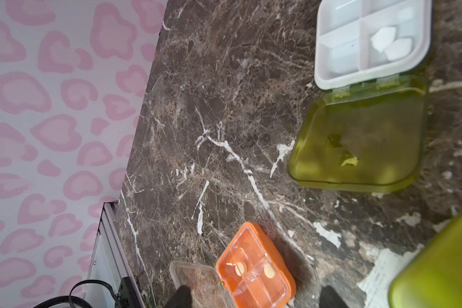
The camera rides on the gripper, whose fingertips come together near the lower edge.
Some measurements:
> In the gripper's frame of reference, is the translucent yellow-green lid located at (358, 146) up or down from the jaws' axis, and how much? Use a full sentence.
The up/down move of the end effector in its own frame that lines it up with the translucent yellow-green lid located at (358, 146) is 1.4 inches up.
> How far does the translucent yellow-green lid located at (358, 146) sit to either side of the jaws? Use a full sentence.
Taken left-right from the claw, the translucent yellow-green lid located at (358, 146) is located 2.8 inches to the right.
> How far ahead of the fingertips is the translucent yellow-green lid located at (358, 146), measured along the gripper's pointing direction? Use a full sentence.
The along-axis distance from the fingertips to the translucent yellow-green lid located at (358, 146) works out to 3.2 inches.
